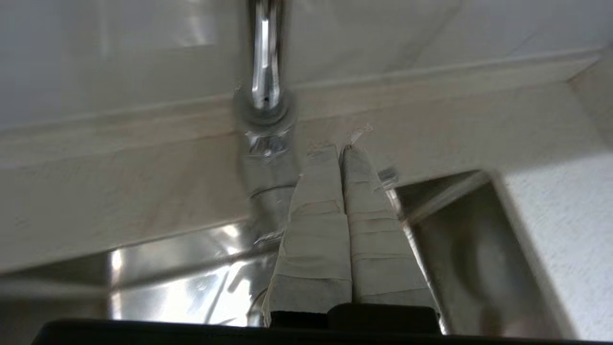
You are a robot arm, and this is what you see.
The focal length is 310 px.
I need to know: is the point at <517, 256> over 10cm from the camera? Yep
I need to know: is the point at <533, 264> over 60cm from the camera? Nope
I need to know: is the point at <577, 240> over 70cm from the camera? Nope
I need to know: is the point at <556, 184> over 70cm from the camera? Nope
